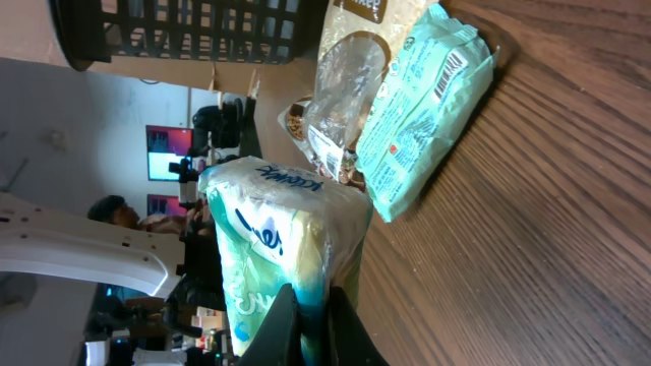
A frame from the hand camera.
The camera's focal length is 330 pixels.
Checking: how far is the barcode at (455, 62) from my camera right now? Report lengths in cm.
=> 17.6 cm
which is deeper the green wipes packet at (439, 76) or the wipes pack at (292, 219)
=> The green wipes packet
What size is the green wipes packet at (439, 76) along its longest edge? Report lengths in cm.
=> 11.9 cm
